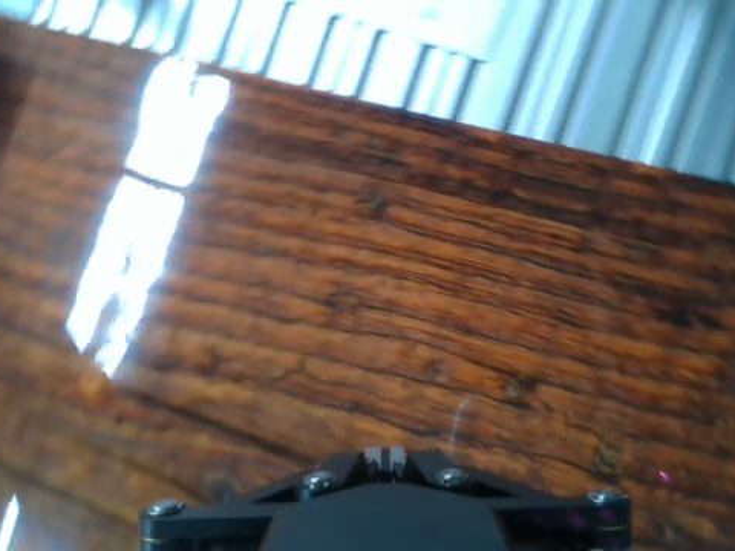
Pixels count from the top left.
How far is the spot at (225, 77) beyond the spot at (731, 293) as seen from the camera (centimetres)?
8.8 centimetres
Camera-to-spot at (37, 175) range (centimetres)?
58.9 centimetres
More than 120 centimetres between the camera and the spot at (17, 187)?
no
Please tell me the depth of the spot at (199, 167) as seen from the camera. In centimetres, please.
56.2 centimetres
Is distance camera to the spot at (227, 46) smaller than 100 centimetres?
yes
Report the point-to-point distance between the spot at (731, 293) and the spot at (37, 175). In centimetres, please.
54.8 centimetres
Would the spot at (49, 482) be more than 26 centimetres from the camera in this shot?
yes
